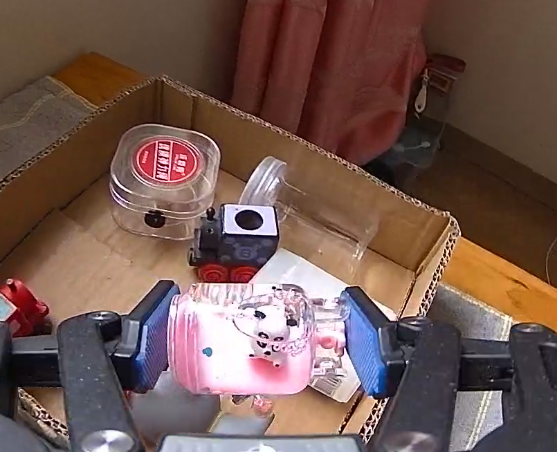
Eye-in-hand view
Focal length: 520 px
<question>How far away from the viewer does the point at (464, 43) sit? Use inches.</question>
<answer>Looks like 47.8 inches.</answer>
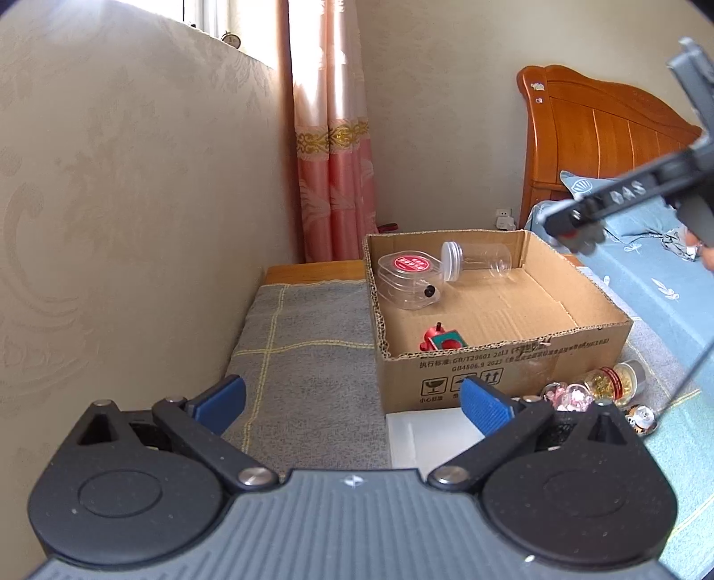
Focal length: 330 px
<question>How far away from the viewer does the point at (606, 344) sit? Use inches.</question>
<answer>Looks like 9.7 inches.</answer>
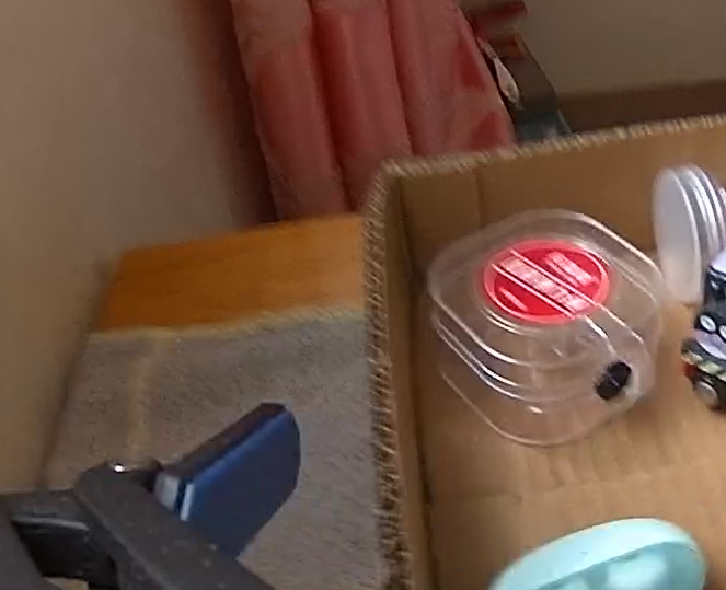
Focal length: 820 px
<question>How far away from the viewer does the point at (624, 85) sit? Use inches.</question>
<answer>Looks like 54.4 inches.</answer>
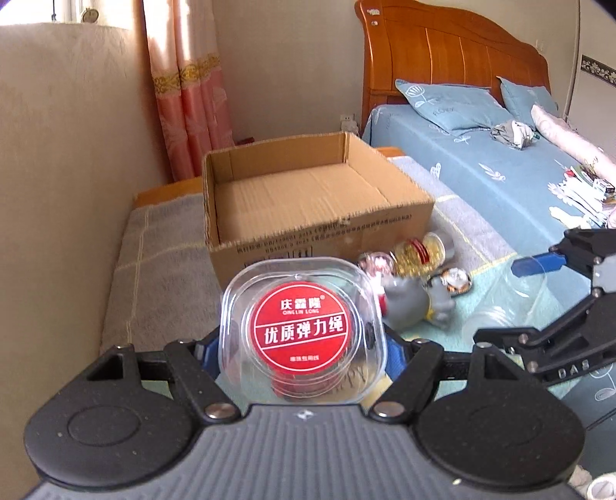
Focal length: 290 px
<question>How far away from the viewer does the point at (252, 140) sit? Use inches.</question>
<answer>Looks like 54.0 inches.</answer>
